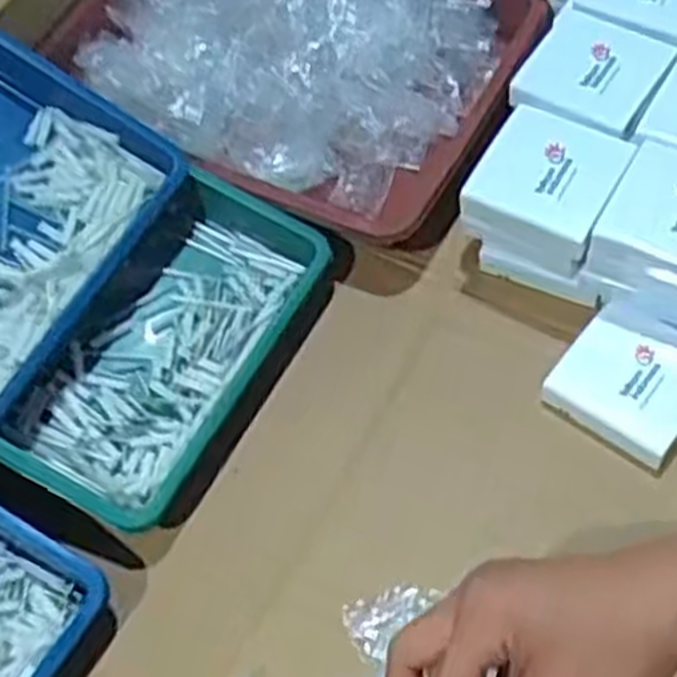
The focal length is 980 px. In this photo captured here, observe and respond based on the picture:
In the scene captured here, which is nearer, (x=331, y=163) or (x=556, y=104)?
(x=556, y=104)

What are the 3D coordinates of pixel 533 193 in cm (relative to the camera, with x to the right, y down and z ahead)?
(12.1, -9.0, 60.0)

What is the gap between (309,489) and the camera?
695mm

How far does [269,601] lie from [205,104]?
36.0cm

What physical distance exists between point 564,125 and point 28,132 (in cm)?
35.9

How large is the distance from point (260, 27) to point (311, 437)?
11.90 inches

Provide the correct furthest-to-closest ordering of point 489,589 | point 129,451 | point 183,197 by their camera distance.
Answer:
point 183,197 > point 129,451 > point 489,589

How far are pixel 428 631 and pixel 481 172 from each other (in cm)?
29.0

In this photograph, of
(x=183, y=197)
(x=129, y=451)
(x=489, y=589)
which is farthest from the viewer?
(x=183, y=197)

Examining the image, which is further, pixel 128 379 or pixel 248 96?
pixel 248 96

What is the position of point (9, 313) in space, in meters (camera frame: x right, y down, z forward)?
(-0.206, -0.016, 0.621)

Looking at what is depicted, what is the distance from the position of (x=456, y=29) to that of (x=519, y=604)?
463 mm

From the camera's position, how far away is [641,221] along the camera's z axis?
585mm

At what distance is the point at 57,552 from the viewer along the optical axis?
56.6 centimetres

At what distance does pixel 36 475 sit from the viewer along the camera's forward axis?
0.597 metres

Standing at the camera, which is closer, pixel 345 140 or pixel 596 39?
pixel 596 39

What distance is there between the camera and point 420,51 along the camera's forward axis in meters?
0.724

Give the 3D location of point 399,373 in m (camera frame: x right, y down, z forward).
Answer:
(0.042, 0.025, 0.677)

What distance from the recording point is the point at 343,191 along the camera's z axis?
2.349 ft

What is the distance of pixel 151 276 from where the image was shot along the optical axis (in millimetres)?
669

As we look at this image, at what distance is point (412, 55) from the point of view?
72.1 centimetres

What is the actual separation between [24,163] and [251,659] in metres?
0.366

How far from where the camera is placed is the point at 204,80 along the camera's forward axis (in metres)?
0.716
